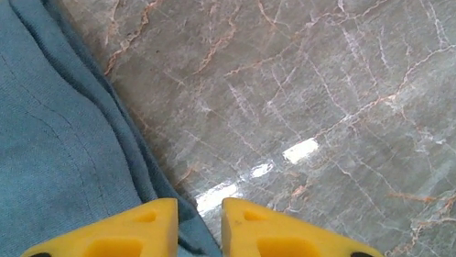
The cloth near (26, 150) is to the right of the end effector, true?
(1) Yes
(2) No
(2)
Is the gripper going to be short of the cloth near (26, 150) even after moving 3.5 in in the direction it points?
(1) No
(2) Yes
(1)
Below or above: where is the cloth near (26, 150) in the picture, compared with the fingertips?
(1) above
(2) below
(1)
